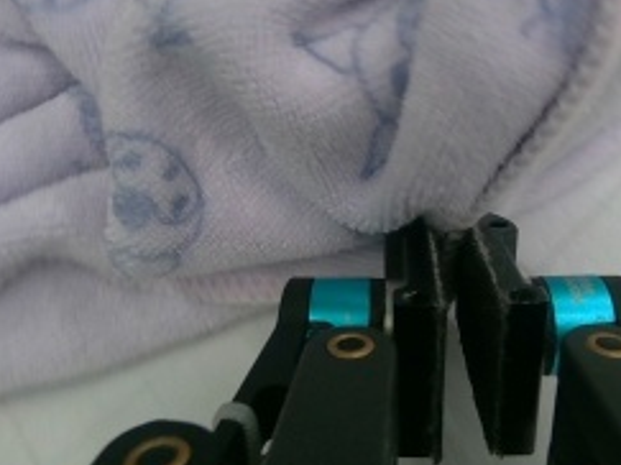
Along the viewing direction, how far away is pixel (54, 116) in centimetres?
9.9 centimeters.
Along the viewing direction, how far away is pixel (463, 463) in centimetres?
9.4 centimeters.
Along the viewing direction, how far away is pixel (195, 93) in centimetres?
8.2 centimeters.
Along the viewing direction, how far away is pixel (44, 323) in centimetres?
9.6 centimeters.
